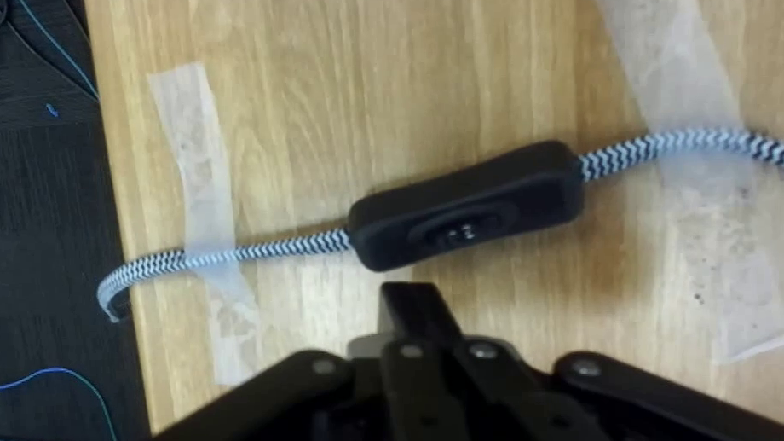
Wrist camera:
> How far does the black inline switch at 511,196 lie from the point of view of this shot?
14.7 cm
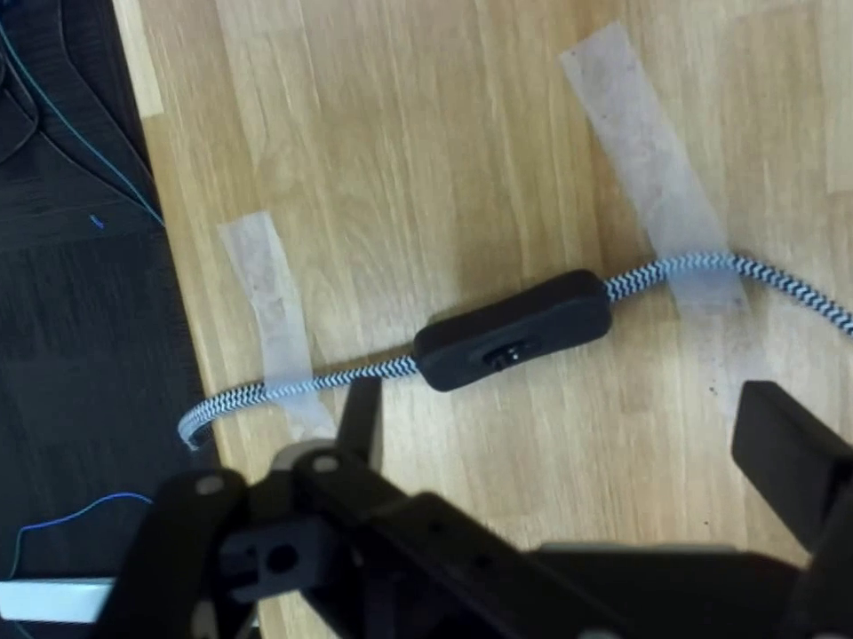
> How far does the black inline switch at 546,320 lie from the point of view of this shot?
17.9 cm
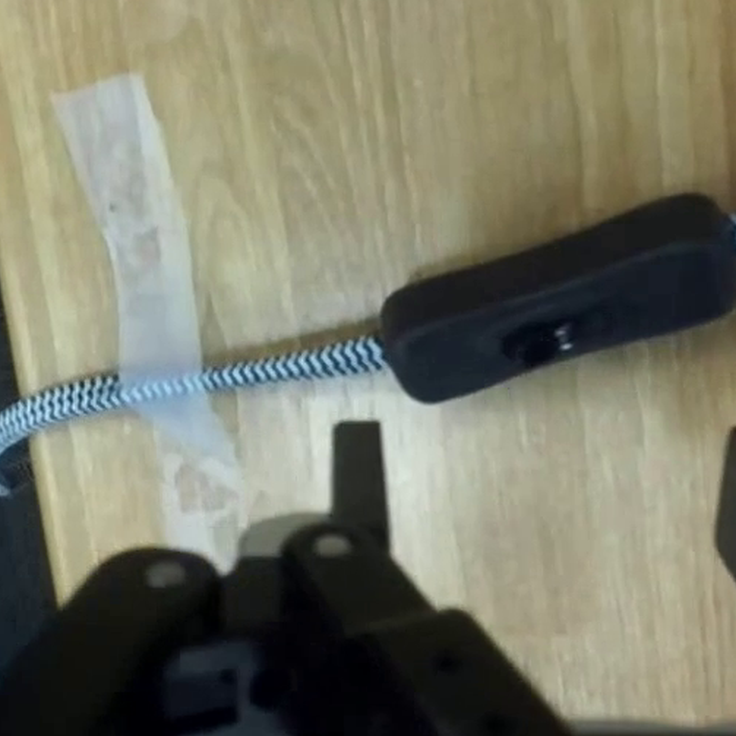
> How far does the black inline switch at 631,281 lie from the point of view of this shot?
16.2 cm
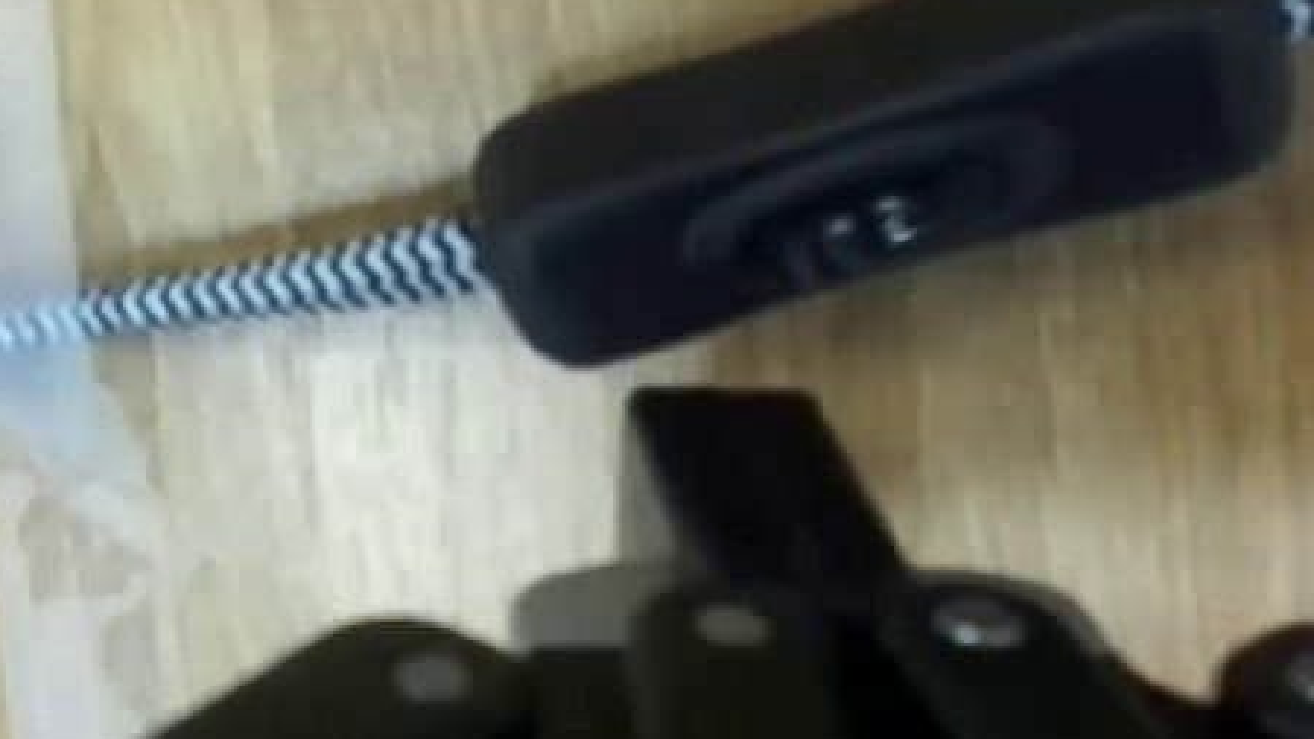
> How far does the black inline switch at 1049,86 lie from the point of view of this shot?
14.3 cm
